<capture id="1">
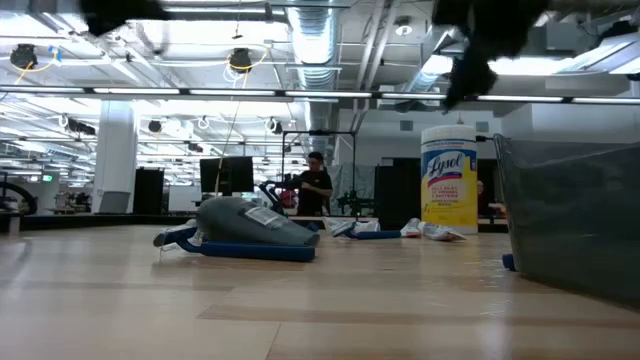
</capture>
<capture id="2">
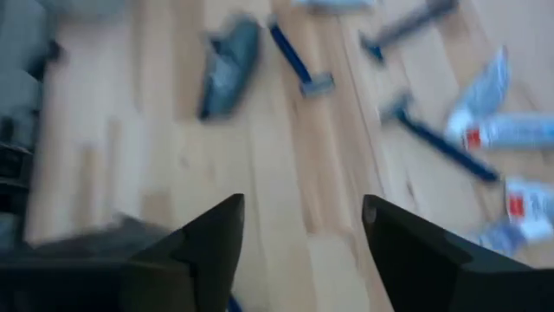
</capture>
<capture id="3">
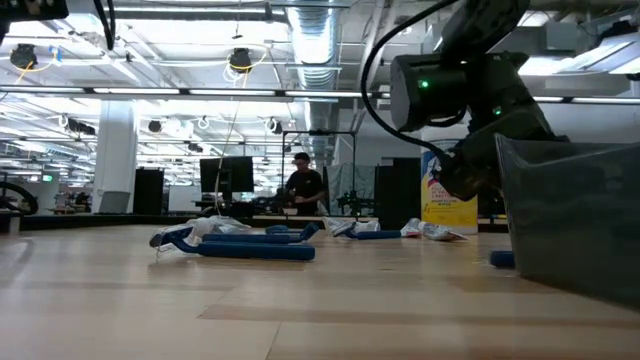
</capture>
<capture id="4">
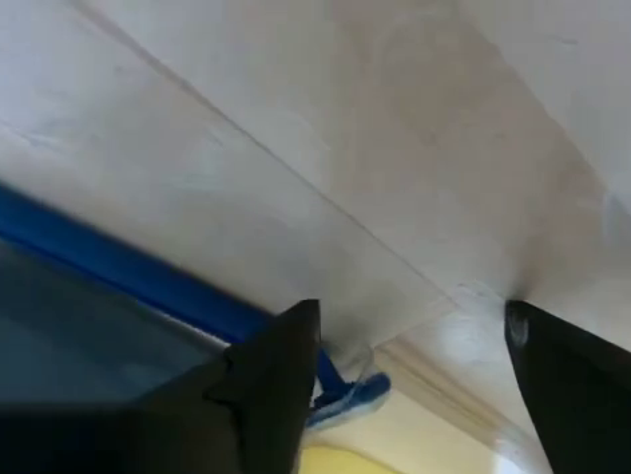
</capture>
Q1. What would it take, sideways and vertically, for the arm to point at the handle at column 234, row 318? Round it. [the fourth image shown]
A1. 2 in to the left and 0 in down in the gripper's frame.

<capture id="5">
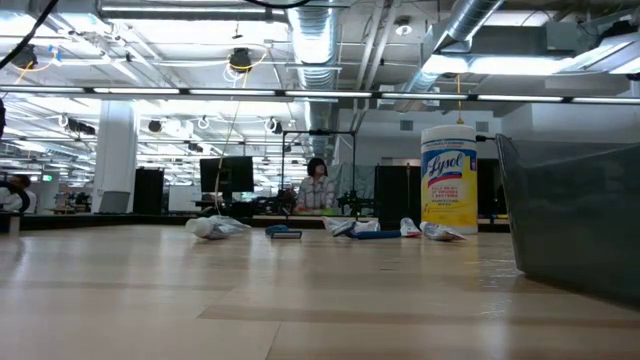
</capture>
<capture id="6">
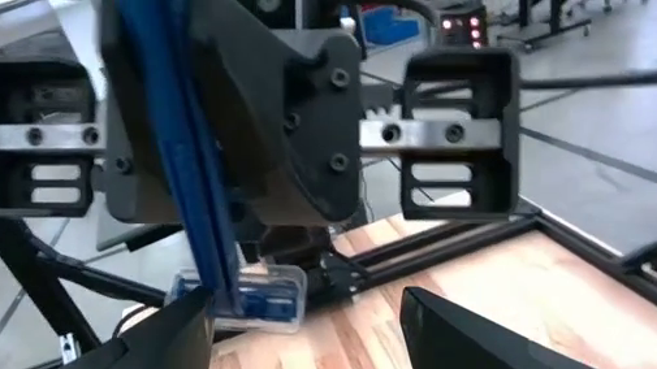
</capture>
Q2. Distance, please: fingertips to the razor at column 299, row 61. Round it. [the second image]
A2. Roughly 10 in.

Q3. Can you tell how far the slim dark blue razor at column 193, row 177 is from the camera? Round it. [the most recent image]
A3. The slim dark blue razor at column 193, row 177 sits about 4 in away.

